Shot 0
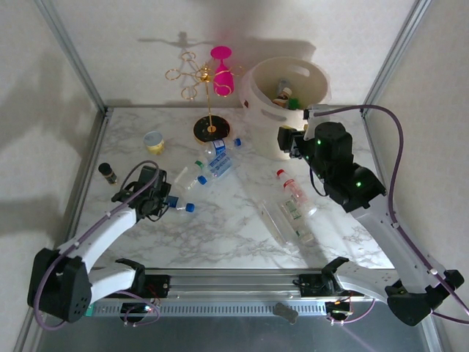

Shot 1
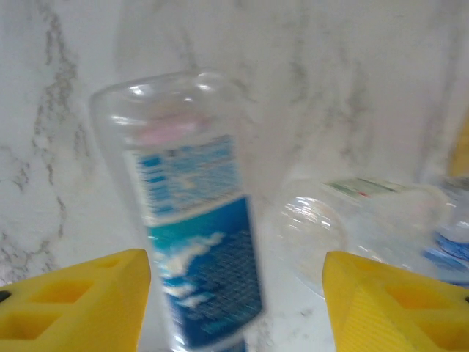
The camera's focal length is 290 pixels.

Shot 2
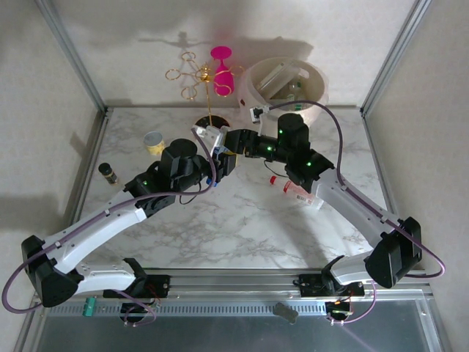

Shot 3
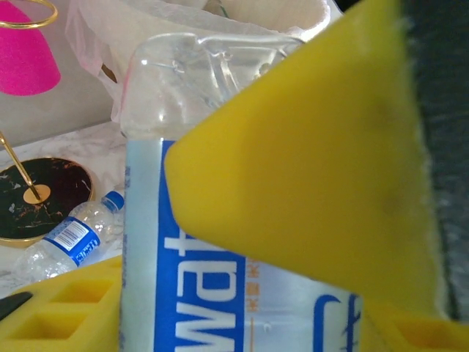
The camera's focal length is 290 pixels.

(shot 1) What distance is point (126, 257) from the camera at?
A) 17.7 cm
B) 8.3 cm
B
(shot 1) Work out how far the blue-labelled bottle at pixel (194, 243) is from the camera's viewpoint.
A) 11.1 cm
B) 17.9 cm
A
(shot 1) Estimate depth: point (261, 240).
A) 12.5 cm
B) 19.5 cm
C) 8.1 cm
B
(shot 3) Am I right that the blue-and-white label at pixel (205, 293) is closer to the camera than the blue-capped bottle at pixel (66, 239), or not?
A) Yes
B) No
A
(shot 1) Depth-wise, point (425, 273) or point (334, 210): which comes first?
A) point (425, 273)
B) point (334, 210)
B
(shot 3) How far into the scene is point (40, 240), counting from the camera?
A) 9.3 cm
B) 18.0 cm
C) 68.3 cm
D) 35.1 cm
D
